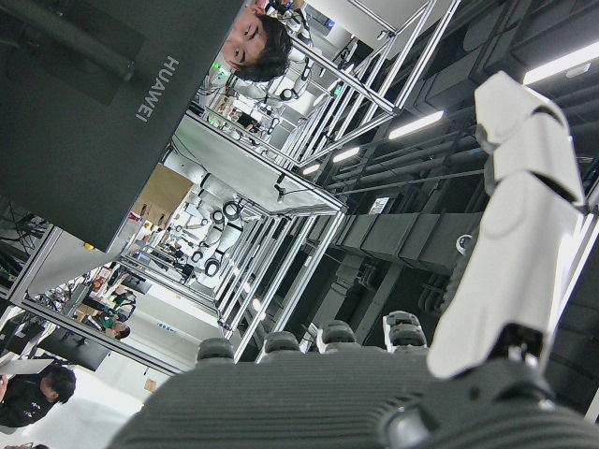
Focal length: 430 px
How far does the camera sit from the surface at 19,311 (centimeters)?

203.9

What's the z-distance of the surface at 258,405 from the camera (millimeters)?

84

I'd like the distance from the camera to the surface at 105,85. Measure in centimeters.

65.7

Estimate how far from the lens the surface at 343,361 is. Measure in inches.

3.7

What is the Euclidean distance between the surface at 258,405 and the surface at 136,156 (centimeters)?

65.2

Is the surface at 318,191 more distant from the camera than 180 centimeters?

Yes

